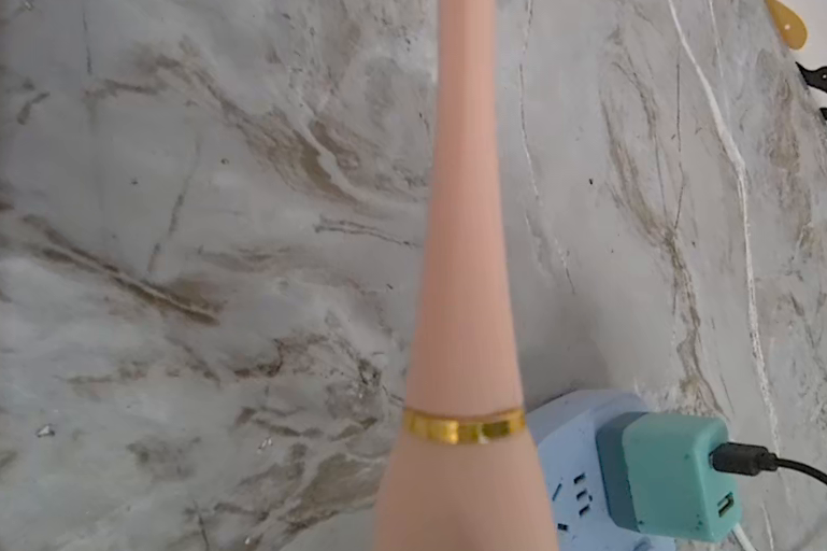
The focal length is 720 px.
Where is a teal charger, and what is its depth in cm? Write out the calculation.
Location: (669, 493)
Edges: (604, 488), (718, 471)
Span in the image = √((718 − 604)² + (488 − 471)²) = 115 px
True span ≈ 4.7 cm
Distance = focal length × true span / span in the image = 720 × 4.7 / 115 = 29.4 cm
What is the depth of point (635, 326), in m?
0.372
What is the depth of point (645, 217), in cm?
38.2
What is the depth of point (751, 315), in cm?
45.9
